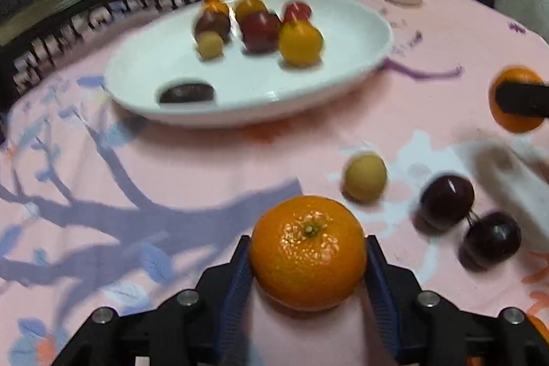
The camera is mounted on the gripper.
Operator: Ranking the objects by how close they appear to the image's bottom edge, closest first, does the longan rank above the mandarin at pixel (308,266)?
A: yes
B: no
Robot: B: no
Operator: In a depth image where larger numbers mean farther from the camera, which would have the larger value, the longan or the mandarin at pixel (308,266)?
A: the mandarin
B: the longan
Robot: B: the longan
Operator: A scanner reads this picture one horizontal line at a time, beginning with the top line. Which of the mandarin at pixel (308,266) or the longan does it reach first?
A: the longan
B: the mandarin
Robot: A: the longan
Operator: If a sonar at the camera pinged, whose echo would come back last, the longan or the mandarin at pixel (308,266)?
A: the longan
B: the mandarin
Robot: A: the longan
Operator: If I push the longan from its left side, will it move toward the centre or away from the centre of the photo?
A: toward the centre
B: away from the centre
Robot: B: away from the centre
